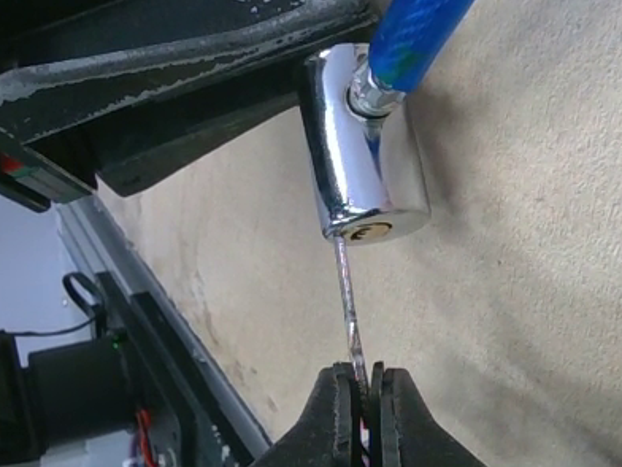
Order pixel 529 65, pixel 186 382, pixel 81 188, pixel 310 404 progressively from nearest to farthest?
pixel 310 404 < pixel 529 65 < pixel 81 188 < pixel 186 382

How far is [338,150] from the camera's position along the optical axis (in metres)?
0.146

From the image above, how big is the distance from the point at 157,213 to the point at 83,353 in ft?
0.362

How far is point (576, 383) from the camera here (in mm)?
134

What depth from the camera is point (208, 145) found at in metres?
0.186

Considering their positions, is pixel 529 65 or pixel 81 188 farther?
pixel 81 188

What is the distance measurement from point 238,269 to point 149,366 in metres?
0.145

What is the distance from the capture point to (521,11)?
0.133 m

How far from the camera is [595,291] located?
12.6 cm

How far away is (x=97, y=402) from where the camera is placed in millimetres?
429

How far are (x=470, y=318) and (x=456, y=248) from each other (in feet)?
0.056

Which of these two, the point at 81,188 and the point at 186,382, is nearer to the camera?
the point at 81,188

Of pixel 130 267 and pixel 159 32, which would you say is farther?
pixel 130 267

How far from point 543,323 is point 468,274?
0.080 feet

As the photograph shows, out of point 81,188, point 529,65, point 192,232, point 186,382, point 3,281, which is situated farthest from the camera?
point 3,281

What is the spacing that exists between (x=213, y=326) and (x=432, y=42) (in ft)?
0.784

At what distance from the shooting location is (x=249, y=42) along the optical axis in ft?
0.483

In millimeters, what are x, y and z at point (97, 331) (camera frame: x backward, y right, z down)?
(-502, -149, 69)

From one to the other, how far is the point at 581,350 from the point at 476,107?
0.184 feet

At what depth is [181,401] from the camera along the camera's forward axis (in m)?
0.379

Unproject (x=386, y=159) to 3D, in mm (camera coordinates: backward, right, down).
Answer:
(-146, 16, -16)

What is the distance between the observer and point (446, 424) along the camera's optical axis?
176 mm

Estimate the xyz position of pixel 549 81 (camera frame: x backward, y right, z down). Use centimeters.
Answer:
(-12.9, 4.6, -2.9)
